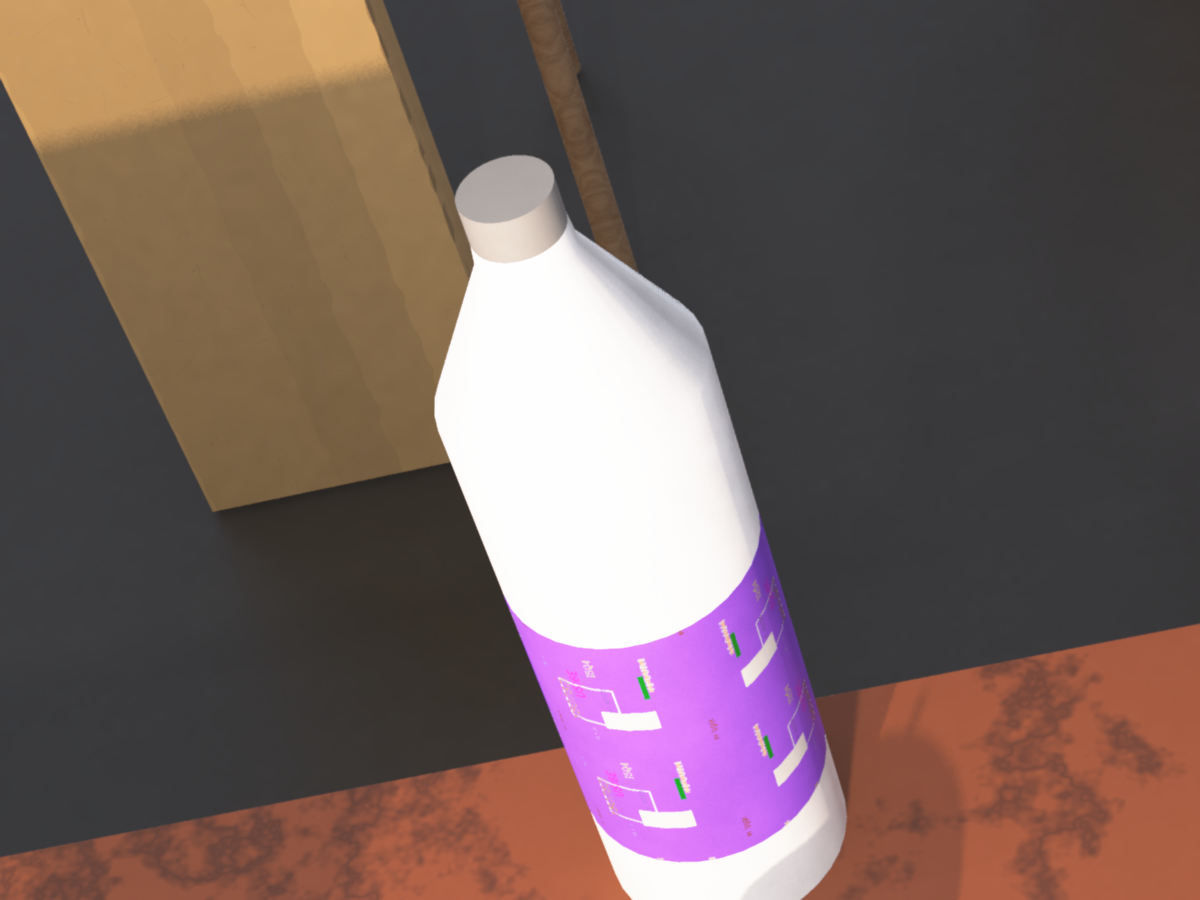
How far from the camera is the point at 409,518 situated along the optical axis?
8.219 ft

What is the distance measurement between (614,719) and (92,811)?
1.477 meters

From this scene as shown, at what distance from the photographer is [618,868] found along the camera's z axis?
1040 mm

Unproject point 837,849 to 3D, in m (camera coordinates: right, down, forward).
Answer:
(0.085, 0.143, 1.040)

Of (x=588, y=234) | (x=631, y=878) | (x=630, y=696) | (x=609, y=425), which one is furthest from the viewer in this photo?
(x=588, y=234)

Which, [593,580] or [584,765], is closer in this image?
[593,580]

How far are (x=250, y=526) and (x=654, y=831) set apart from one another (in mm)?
1586

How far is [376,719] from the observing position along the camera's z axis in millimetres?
2350

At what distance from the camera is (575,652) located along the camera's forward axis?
93.3cm

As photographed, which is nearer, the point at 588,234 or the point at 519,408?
the point at 519,408

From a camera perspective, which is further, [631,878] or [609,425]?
[631,878]

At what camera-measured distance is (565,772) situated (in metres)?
1.099

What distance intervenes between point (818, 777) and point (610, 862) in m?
0.095

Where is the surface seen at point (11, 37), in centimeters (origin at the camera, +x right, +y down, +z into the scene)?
(-44.6, -31.3, 220.5)

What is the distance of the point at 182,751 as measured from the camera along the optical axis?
237.8cm

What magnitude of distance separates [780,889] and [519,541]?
0.645 feet

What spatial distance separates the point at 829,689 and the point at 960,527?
0.615 ft

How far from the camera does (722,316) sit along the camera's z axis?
258.9 centimetres

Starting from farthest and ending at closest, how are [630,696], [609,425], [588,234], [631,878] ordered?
[588,234], [631,878], [630,696], [609,425]

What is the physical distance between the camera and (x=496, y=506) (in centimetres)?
89.4

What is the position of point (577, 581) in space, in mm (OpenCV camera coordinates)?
(-7, 41, 905)

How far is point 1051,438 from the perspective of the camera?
2.387 meters

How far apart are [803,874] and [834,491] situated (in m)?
1.389
